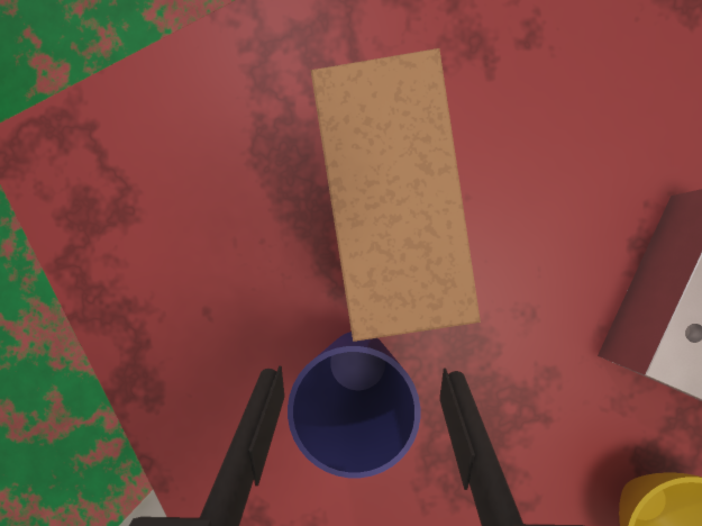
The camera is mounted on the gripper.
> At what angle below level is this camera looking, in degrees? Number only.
87
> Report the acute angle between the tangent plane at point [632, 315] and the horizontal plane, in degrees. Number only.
90
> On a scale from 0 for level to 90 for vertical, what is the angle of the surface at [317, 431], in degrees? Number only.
83
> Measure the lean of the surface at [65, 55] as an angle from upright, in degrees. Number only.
90
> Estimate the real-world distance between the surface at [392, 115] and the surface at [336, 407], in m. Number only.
0.19
